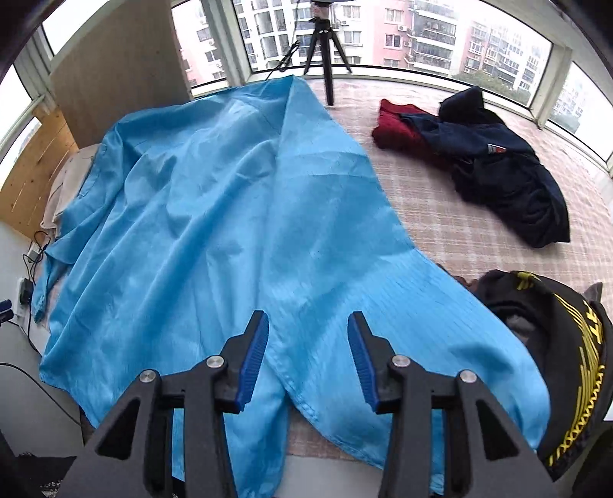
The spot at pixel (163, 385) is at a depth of 2.5 inches.
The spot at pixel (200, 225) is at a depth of 10.8 inches.
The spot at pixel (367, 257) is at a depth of 9.8 inches.
